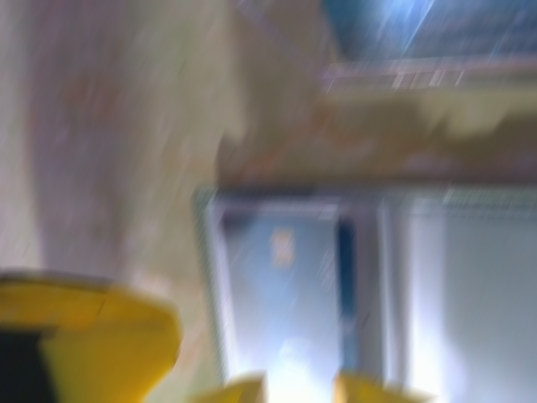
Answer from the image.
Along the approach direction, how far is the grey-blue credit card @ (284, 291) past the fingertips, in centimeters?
Roughly 4.3 cm.
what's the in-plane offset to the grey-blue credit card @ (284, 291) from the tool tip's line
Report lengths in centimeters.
Correction is 0.4 cm to the left and 0.1 cm up.
